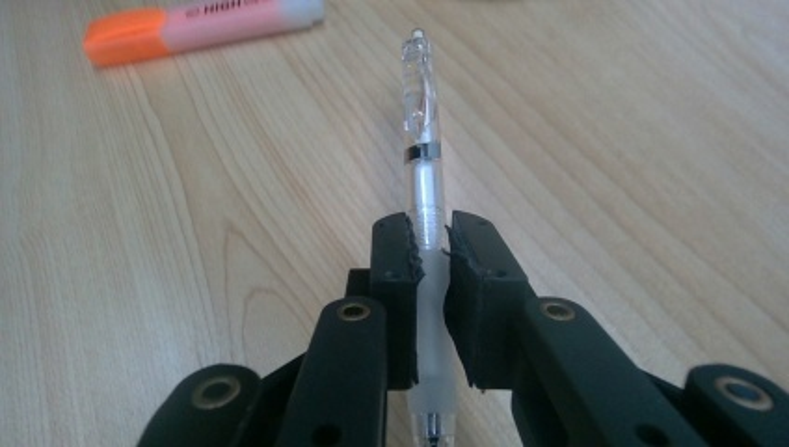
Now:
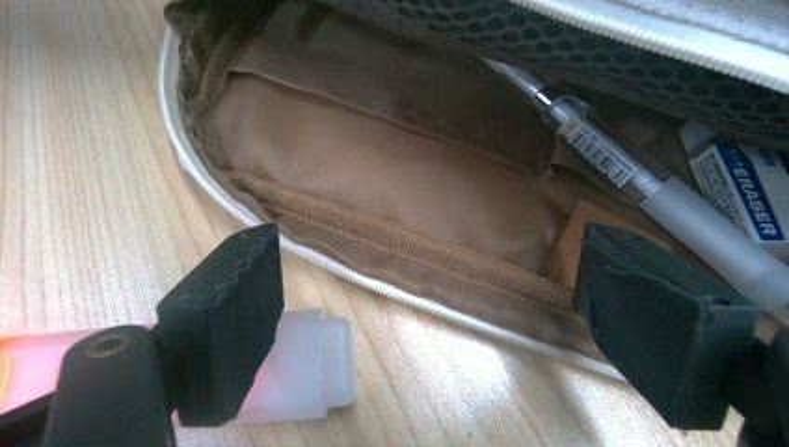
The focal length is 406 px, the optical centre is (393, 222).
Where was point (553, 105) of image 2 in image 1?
out of view
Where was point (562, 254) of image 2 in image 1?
out of view
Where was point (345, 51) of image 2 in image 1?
out of view
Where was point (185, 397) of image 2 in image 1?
on the gripper
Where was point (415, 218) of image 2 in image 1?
out of view
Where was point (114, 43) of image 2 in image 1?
out of view
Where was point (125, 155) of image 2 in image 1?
out of view
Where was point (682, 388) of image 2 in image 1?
on the gripper
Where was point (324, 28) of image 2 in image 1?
out of view
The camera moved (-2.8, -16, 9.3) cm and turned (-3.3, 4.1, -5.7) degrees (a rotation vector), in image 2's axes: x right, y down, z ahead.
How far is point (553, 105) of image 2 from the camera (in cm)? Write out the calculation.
In image 1: out of view, so can't triangulate
Depth ≈ 12.2 cm
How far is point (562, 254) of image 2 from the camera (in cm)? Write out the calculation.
In image 1: out of view, so can't triangulate
Depth ≈ 10.9 cm
